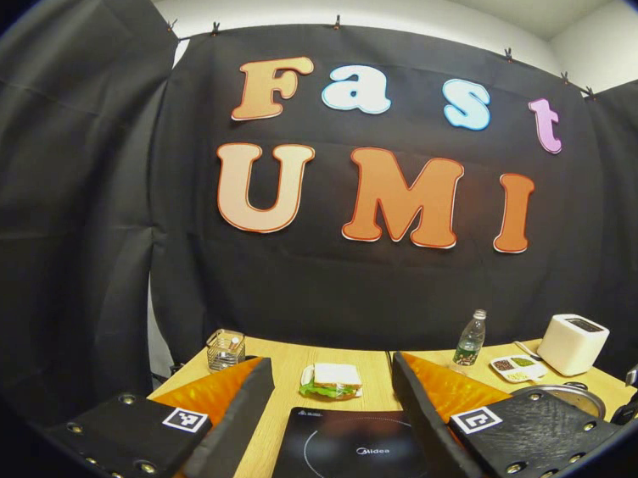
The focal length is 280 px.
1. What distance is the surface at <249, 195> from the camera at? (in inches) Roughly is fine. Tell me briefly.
Around 33 inches.
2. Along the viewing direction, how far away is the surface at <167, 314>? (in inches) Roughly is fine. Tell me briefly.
Around 32 inches.
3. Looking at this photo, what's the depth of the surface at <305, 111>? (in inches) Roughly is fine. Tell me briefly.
Estimated at 32 inches.
